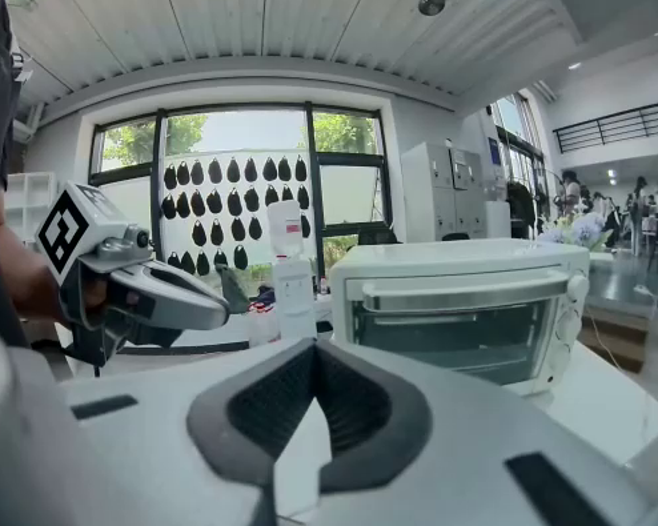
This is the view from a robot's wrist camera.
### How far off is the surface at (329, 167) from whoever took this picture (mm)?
2130

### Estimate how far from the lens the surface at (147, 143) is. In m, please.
1.490

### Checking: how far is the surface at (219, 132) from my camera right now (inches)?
68.6

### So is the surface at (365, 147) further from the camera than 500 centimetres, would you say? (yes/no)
No

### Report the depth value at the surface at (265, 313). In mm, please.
1612

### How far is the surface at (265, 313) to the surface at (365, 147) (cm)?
218.3

